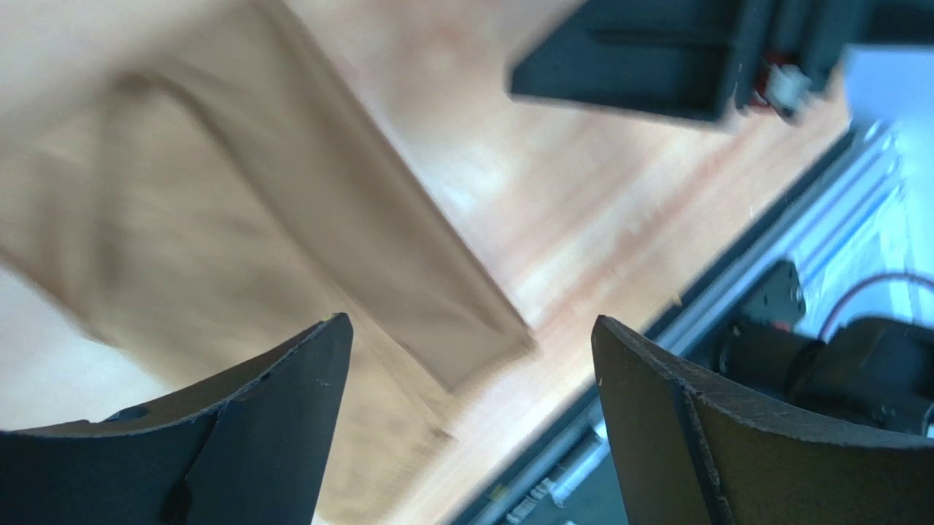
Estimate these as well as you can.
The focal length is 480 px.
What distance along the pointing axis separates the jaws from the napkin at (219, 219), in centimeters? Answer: 7.8
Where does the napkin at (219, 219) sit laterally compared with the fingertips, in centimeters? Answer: left: 12.1
